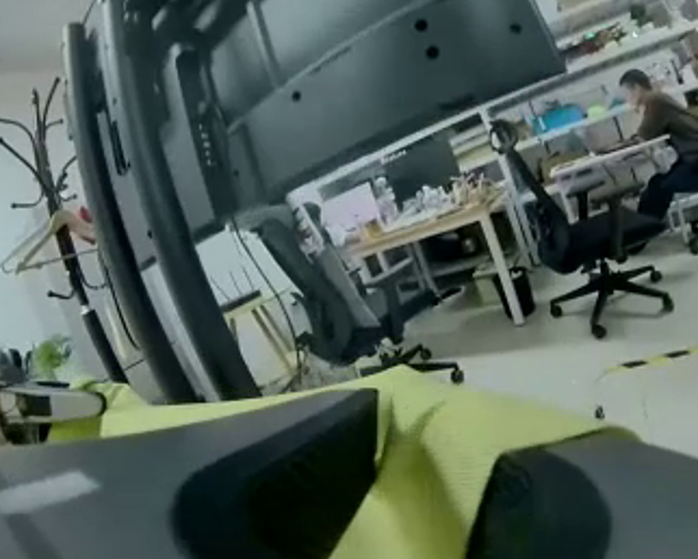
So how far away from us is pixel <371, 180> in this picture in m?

2.7 m

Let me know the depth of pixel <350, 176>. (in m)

2.8 m

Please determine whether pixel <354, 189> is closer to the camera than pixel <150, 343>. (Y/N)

N

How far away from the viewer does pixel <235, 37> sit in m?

0.4 m

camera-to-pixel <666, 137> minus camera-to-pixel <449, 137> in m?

-1.1 m

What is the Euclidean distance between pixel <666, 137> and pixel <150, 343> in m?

2.4 m

